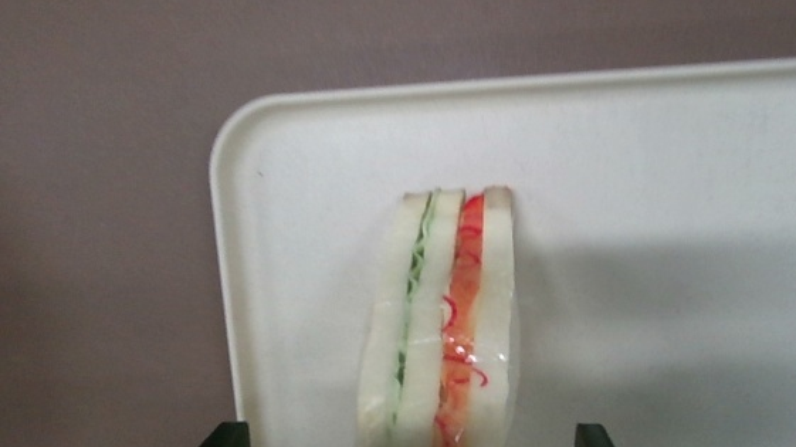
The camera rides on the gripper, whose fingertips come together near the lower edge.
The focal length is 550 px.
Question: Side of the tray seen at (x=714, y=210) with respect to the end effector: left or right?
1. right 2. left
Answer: 1

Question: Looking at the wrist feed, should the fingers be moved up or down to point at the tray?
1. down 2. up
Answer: 2

